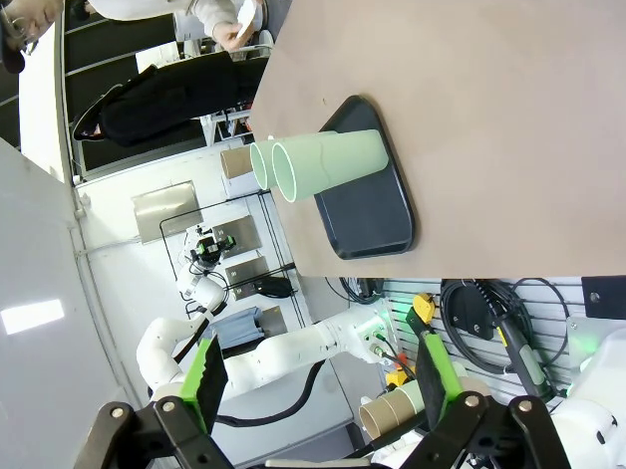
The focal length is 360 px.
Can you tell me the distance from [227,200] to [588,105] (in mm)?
4187

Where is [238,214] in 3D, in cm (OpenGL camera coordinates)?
(-87.4, 23.7, -421.9)

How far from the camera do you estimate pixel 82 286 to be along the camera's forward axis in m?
3.27

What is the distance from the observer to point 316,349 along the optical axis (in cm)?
97.0

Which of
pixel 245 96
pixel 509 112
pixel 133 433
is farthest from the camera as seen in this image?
pixel 245 96

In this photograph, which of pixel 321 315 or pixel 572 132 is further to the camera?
pixel 321 315

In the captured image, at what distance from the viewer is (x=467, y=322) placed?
0.67 metres

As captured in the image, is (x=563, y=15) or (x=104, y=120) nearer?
(x=563, y=15)

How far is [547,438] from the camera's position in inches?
2.91

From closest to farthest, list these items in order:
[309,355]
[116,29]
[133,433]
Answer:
[133,433]
[309,355]
[116,29]

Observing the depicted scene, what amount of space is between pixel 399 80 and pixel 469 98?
0.410 ft

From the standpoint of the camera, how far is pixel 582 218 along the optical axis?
0.27 metres

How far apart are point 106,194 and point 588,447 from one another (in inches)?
177.08

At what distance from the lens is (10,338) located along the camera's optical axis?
5.401 feet

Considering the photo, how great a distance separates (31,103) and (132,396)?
3.73m

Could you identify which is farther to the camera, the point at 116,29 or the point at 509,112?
the point at 116,29

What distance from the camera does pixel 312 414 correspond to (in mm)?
4310

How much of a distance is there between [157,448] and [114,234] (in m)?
4.27

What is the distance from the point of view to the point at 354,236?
729 mm

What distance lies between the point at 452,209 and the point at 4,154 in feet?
10.21

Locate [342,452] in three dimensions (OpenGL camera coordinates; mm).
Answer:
(412, -3040, -4423)

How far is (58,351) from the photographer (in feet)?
7.40

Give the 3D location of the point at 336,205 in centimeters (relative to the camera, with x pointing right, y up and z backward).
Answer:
(4.9, 6.1, -75.9)
